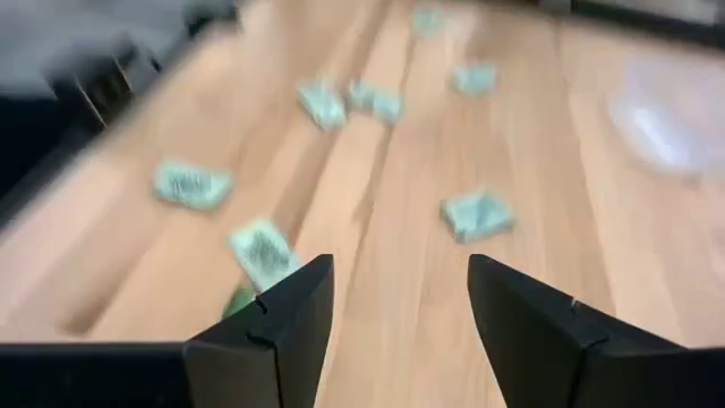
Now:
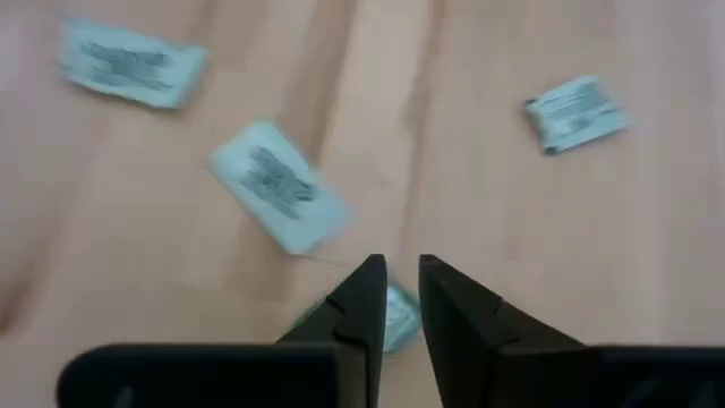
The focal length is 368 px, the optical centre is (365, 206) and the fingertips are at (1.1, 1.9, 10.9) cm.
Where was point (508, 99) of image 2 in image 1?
[428, 205]
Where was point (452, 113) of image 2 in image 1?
[388, 213]
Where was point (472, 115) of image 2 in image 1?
[403, 214]
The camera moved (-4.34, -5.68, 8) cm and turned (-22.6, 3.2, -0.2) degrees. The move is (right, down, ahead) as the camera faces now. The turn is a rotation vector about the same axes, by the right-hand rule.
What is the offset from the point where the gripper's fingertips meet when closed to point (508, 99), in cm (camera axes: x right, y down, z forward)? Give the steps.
Match in image 1: (428, 205)
Lens distortion: small
Corrected for the turn = (428, 205) rotated by (22.6, -3.2, 0.2) degrees = (411, 52)
Disparity in x = 411 - 508 = -97 px
Pixels from centre = 411 - 365 = 46 px
Depth = (focal length * move right - pixels from centre * move ahead) / disparity = (368 * (-4.34) - 46 * 8) / (-97) = (-1597.12 - 368) / (-97) = -1965.12 / (-97) = 20.3 cm
Right of the camera = (x - centre x) * depth / focal length = (508 - 365) * 20.3 / 368 = 7.9 cm
Down from the camera = (y - centre y) * depth / focal length = (99 - 206) * 20.3 / 368 = -5.9 cm
Offset = (right, down, depth) - fingertips = (7.9, -5.9, 20.3) - (1.1, 1.9, 10.9) = (6.8, -7.8, 9.4) cm
Is that point where the fingertips would close? no
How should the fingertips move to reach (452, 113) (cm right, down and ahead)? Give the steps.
Match in image 1: (388, 213)
Lens distortion: small
Corrected for the turn = (388, 213) rotated by (22.6, -3.2, 0.2) degrees = (368, 61)
Disparity in x = 368 - 452 = -84 px
Pixels from centre = 368 - 365 = 3 px
Depth = (focal length * move right - pixels from centre * move ahead) / disparity = (368 * (-4.34) - 3 * 8) / (-84) = (-1597.12 - 24) / (-84) = -1621.12 / (-84) = 19.3 cm
Right of the camera = (x - centre x) * depth / focal length = (452 - 365) * 19.3 / 368 = 4.6 cm
Down from the camera = (y - centre y) * depth / focal length = (113 - 206) * 19.3 / 368 = -4.9 cm
Offset = (right, down, depth) - fingertips = (4.6, -4.9, 19.3) - (1.1, 1.9, 10.9) = (3.5, -6.8, 8.4) cm
Is that point where the fingertips would close? no
